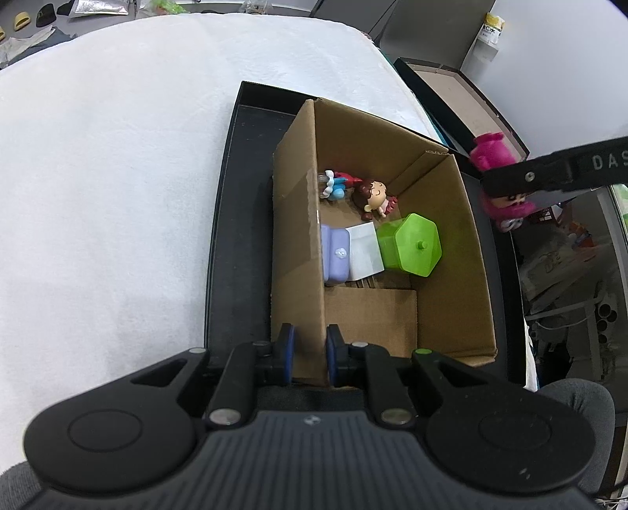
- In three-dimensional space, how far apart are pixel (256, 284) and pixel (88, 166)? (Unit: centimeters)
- about 20.0 cm
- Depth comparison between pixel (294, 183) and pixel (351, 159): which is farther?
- pixel (351, 159)
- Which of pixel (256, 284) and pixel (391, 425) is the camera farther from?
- pixel (256, 284)
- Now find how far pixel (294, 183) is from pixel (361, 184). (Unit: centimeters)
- about 11.3 cm
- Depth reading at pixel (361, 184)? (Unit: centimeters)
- about 27.8 cm
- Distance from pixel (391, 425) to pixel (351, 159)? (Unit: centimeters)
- about 24.0 cm
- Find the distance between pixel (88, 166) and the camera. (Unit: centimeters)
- about 20.6 cm
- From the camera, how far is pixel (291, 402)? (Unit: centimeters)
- about 21.0 cm
